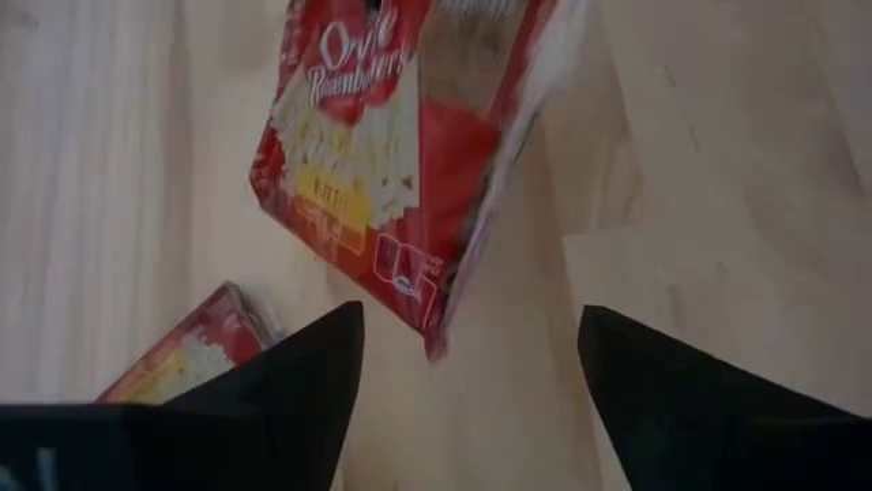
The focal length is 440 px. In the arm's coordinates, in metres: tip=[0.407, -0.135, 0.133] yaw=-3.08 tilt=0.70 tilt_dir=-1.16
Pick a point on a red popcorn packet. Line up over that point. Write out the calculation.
Red popcorn packet: pixel (222, 334)
Spot straight below the gripper: (530, 359)
Error right in the image ≈ -0.182 m
Error up in the image ≈ 0.016 m
Image right, in the arm's axes = (cos(yaw), sin(yaw)) = (cos(-3.08), sin(-3.08)) = (-0.998, -0.062)
Image up, in the arm's axes = (-sin(yaw), cos(yaw)) = (0.062, -0.998)
Move = error right · image right + error up · image up = -0.182 · (-0.998, -0.062) + 0.016 · (0.062, -0.998) = (0.183, -0.005) m
Goal = tip + move = (0.407, -0.135) + (0.183, -0.005) = (0.590, -0.140) m
Length of the move = √(0.183² + (-0.005)²) = 0.183 m
Lined up before moving (within 0.02 m)? 0.183 ≥ 0.02, so no
